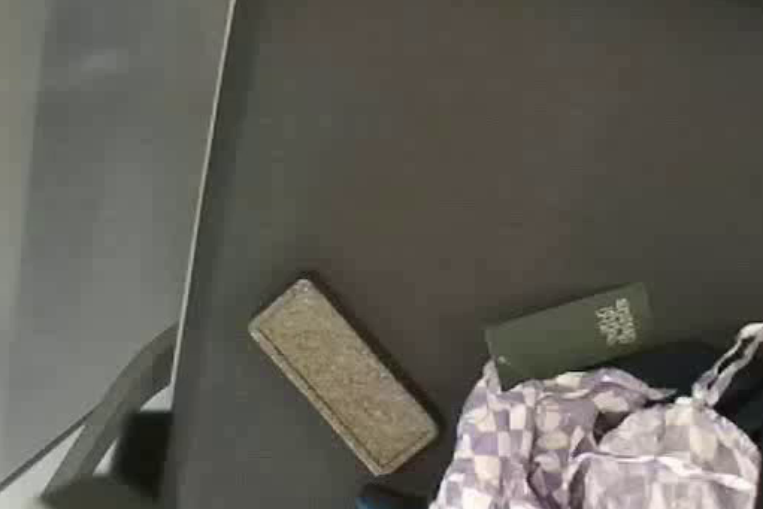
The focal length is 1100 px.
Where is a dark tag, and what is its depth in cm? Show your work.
Position in the image: (571, 335)
Edges: (487, 354), (651, 316)
Size in the image = √((651 - 487)² + (354 - 316)²) = 168 px
Actual size ≈ 9.6 cm
Depth = focal length · actual size / size in the image = 1100 · 9.6 / 168 = 62.9 cm
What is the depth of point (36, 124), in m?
0.883
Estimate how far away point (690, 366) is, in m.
0.628
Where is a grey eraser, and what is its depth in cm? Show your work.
Position in the image: (347, 372)
Edges: (275, 299), (414, 459)
Size in the image = √((414 - 275)² + (459 - 299)²) = 212 px
Actual size ≈ 13.0 cm
Depth = focal length · actual size / size in the image = 1100 · 13.0 / 212 = 67.5 cm
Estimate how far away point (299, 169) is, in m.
0.666
